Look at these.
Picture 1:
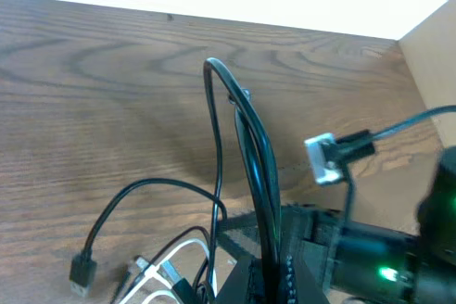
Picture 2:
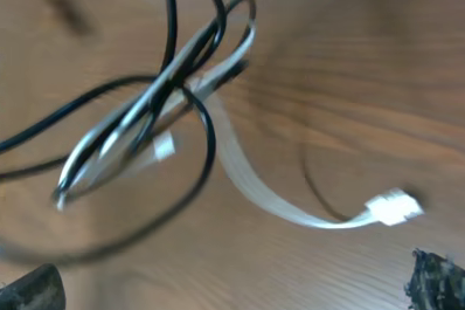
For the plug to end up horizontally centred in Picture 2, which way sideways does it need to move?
left
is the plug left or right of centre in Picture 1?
left
